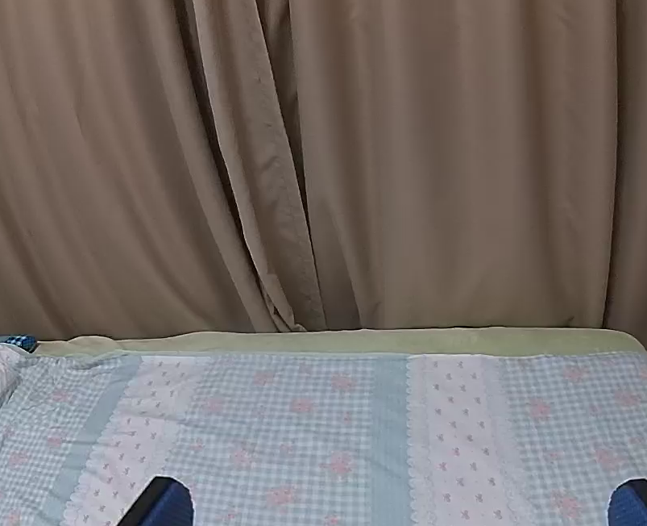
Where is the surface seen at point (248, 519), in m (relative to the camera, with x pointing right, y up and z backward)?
(-0.119, -0.364, -0.645)

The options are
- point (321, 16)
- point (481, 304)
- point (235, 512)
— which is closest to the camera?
point (235, 512)

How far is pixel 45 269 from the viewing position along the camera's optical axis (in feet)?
3.72

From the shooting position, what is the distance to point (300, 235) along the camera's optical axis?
1053 millimetres

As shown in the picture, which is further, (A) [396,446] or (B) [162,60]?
(B) [162,60]

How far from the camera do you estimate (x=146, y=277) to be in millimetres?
1079

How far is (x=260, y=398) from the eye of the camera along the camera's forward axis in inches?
34.46

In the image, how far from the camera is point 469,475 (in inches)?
25.86

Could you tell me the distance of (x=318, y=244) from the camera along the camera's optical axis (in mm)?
1059

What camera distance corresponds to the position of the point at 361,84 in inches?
34.97

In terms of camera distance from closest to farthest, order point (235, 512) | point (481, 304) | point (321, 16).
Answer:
point (235, 512)
point (321, 16)
point (481, 304)

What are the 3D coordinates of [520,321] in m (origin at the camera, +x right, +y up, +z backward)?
(0.414, -0.117, -0.978)

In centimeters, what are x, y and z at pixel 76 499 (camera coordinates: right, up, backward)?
(-43.9, -38.0, -70.3)

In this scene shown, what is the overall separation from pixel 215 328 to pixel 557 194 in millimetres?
799

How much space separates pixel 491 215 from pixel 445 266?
0.14m

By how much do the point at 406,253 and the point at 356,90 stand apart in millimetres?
336

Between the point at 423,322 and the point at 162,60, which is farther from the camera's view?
the point at 423,322

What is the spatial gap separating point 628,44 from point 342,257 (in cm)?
73.3

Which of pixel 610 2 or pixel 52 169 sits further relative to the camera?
pixel 52 169

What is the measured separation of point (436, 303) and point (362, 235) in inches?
8.18

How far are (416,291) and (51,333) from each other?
971mm

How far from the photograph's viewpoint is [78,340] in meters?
1.15

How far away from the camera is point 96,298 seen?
1.14 metres
